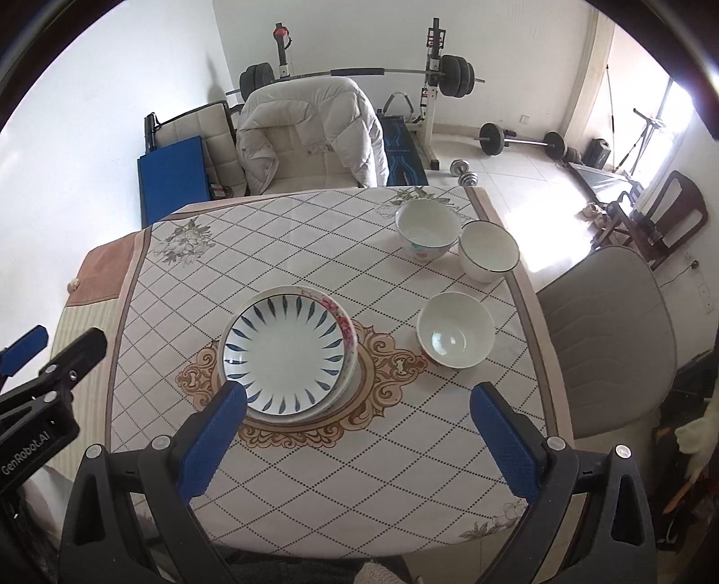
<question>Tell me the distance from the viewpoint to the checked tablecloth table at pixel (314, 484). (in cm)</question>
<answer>about 32.1 cm</answer>
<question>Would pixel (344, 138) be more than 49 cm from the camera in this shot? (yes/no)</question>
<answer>yes</answer>
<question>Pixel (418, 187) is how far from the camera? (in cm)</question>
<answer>about 57.6 cm</answer>
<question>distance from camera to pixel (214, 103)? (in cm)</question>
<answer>about 79.3 cm</answer>
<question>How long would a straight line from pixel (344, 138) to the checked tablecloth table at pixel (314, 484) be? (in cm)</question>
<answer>about 104.6 cm</answer>
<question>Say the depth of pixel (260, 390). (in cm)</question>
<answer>about 36.3 cm</answer>
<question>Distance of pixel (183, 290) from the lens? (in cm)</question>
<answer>about 48.1 cm</answer>
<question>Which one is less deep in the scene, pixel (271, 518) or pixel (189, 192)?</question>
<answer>pixel (271, 518)</answer>
